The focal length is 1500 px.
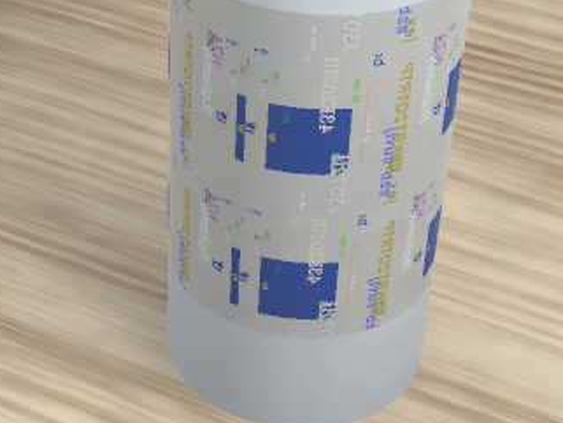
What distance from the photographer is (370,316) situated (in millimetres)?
466

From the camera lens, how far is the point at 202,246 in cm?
45.9

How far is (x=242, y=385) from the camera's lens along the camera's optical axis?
1.580 feet

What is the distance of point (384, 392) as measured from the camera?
493 millimetres

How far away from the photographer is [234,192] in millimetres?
437

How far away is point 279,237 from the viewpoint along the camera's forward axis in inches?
17.35

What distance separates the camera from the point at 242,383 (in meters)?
0.481

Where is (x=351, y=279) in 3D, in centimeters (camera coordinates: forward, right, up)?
(45.2, 2.1, -2.0)

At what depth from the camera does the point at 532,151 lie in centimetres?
61.8

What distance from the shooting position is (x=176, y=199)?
1.524 ft
